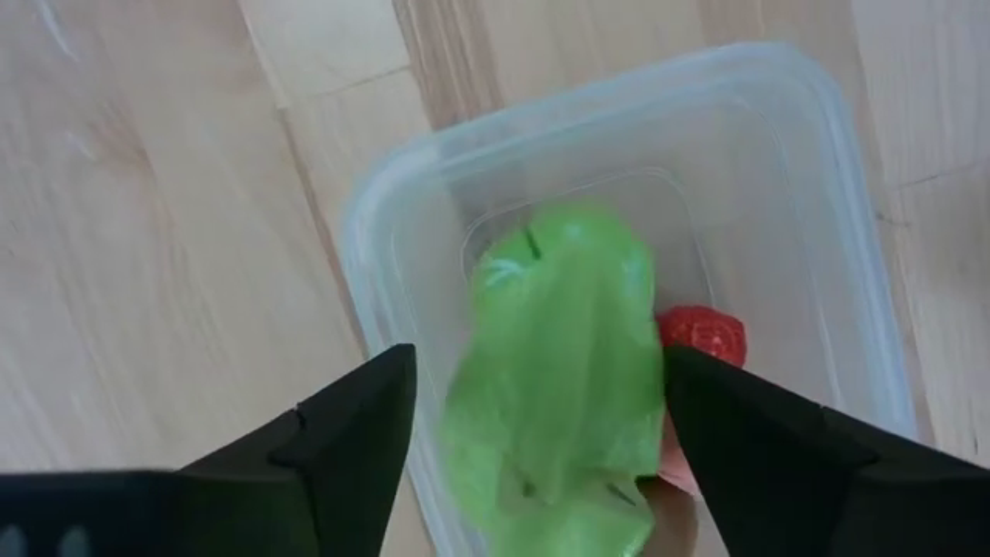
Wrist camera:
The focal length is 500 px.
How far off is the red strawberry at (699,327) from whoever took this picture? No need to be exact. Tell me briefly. Roughly 15 centimeters.
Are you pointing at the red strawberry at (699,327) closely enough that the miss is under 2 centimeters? Nope.
